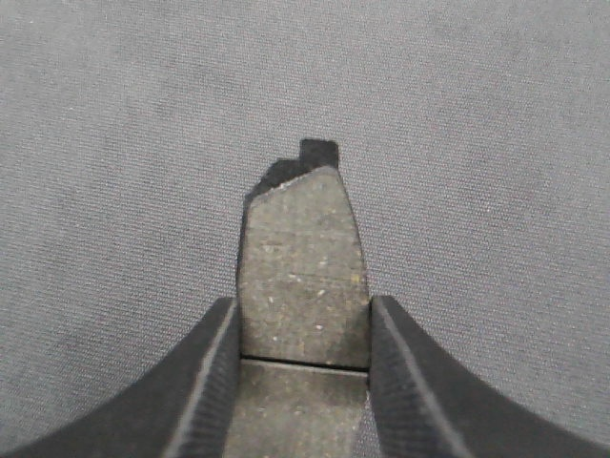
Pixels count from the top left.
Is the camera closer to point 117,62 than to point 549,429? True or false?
false
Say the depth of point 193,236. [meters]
0.290
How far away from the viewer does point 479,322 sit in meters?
0.268
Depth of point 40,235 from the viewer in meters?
0.296
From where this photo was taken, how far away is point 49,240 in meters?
0.294
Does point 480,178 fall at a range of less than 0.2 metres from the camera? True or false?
false
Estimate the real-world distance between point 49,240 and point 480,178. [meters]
0.270
